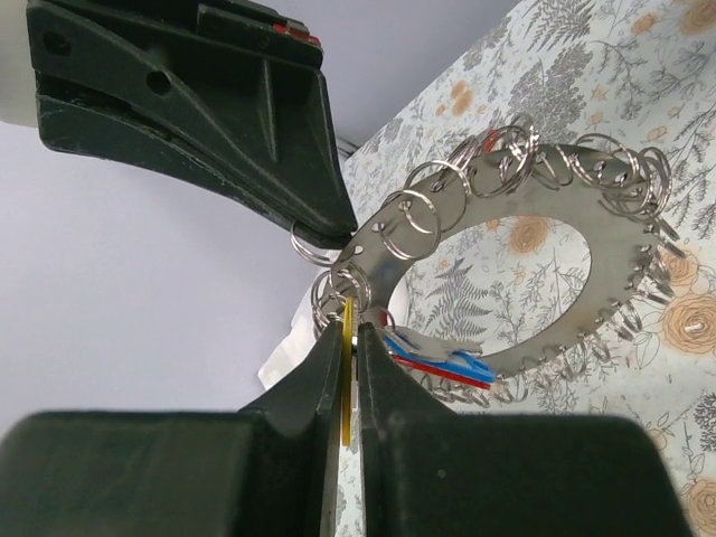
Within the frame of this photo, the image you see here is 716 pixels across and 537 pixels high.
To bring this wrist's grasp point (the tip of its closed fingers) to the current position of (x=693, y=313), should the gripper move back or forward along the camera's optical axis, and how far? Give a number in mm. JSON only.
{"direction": "forward", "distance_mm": 126}

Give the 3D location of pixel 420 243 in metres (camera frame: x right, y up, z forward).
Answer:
(0.020, 0.010, 0.145)

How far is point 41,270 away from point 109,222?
0.386 ft

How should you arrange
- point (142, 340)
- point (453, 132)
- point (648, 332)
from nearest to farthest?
point (648, 332) < point (453, 132) < point (142, 340)

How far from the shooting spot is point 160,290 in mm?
695

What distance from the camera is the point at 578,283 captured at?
353mm

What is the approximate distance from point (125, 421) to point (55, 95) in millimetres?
162

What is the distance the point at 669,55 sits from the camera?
14.15 inches

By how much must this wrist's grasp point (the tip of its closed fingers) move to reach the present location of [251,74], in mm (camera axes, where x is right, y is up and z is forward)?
(-39, 96, 19)

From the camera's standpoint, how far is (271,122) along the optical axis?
0.16m

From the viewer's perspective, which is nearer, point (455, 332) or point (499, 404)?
point (499, 404)

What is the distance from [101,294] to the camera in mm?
647

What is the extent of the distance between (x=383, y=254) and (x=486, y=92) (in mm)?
513

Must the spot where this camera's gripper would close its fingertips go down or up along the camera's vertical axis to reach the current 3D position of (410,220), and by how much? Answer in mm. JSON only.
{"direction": "up", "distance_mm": 36}

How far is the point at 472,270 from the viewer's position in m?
0.47

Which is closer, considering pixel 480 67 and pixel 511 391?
pixel 511 391

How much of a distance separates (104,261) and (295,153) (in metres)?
0.62

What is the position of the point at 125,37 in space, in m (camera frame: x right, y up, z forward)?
(-0.080, 0.081, 0.147)

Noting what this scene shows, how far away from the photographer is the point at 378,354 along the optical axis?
0.11 meters

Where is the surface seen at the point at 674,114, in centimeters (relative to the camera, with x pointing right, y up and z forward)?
(24.5, 12.5, 33.6)

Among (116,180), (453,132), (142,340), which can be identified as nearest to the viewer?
(453,132)

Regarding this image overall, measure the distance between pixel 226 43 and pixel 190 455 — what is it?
16.9cm

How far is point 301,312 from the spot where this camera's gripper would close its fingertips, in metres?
0.61

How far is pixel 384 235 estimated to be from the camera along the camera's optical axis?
14.5 cm

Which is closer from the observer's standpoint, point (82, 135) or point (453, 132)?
point (82, 135)

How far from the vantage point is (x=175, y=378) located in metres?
0.67

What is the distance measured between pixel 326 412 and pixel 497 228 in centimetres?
42.0
